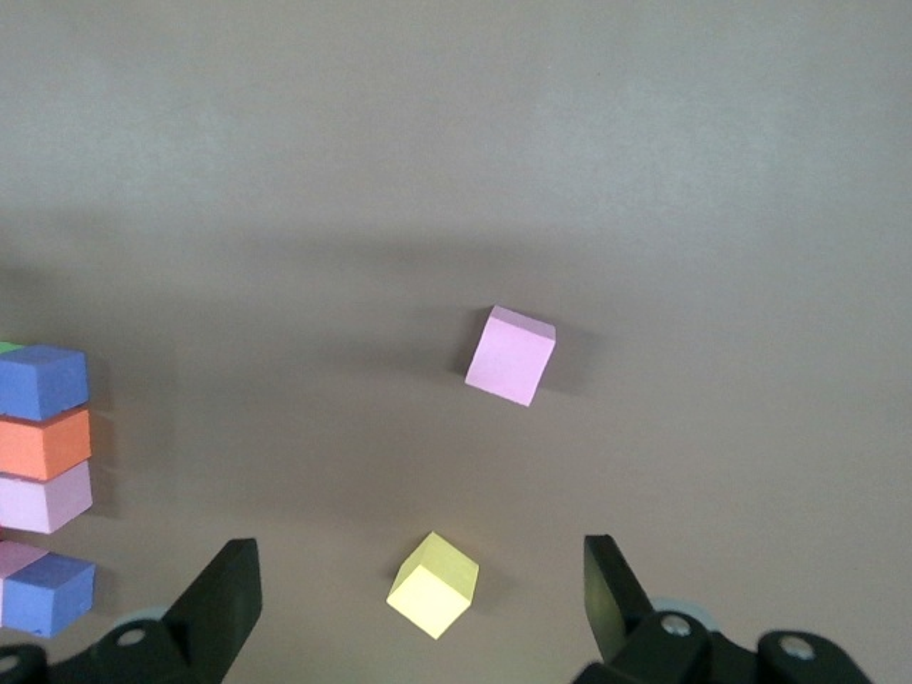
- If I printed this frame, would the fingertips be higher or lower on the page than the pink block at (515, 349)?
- Lower
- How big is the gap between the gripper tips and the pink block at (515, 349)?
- 304 mm
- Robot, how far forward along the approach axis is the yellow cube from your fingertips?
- 345 mm
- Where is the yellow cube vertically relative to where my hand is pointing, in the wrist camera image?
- Down by 221 mm
